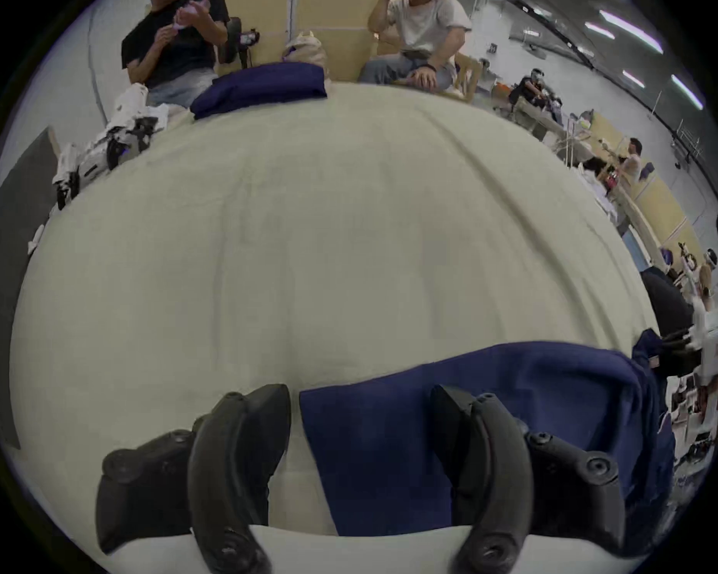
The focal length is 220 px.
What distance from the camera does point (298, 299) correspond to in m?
0.13

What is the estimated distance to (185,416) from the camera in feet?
0.28

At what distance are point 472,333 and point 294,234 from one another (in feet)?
0.46

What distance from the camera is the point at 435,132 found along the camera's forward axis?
281 mm

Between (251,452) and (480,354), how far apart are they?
129 mm

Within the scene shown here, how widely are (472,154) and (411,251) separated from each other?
23.6 cm

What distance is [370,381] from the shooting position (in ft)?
0.35

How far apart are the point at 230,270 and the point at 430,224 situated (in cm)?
15.7

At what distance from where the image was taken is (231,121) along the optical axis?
27.6 centimetres

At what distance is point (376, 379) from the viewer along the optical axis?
10.8cm

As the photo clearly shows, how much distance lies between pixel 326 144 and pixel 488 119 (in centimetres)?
55.3

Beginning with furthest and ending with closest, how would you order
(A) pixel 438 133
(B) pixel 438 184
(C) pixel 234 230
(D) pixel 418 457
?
(A) pixel 438 133 → (B) pixel 438 184 → (C) pixel 234 230 → (D) pixel 418 457

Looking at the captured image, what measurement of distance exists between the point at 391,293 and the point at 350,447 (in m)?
0.09

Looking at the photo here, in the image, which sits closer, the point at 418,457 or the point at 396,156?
the point at 418,457

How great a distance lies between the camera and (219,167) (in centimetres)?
19.8

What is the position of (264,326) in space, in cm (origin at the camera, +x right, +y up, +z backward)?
(-5.6, -2.3, -11.9)

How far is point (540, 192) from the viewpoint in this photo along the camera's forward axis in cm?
24.0

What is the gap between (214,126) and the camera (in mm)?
270

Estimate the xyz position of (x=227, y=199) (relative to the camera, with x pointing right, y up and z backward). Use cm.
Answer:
(-12.2, 8.1, -17.0)

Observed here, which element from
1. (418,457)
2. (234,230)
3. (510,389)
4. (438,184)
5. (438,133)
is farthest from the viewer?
(438,133)

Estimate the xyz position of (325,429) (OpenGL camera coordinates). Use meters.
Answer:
(-0.016, -0.068, -0.089)

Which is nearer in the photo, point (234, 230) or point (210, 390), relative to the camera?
point (210, 390)
